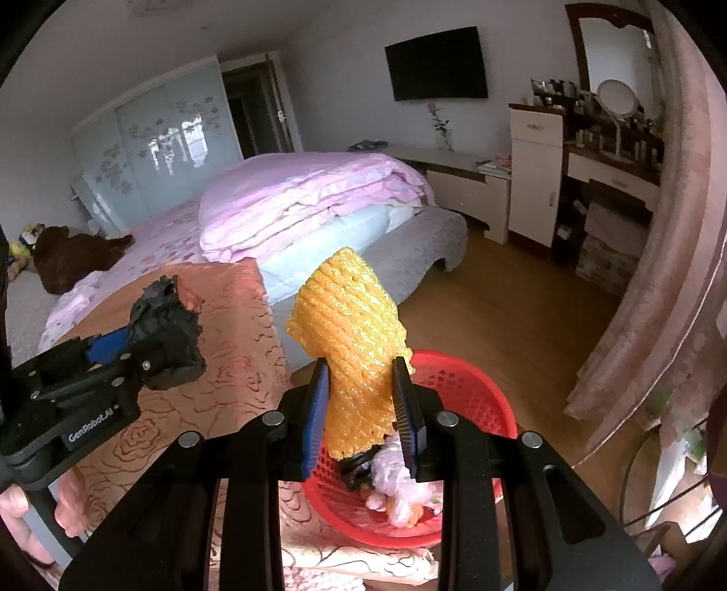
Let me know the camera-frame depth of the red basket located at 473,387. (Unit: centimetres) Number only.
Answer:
26.5
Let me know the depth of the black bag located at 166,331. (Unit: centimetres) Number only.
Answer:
13.5
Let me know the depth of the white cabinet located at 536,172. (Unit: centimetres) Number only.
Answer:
102.7
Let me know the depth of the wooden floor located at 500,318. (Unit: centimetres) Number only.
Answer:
102.1
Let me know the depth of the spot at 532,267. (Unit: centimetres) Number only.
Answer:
122.3
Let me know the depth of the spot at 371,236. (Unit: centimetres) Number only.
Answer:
102.8
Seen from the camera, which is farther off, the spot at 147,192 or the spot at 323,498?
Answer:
spot at 147,192
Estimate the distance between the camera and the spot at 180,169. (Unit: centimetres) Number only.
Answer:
279.7
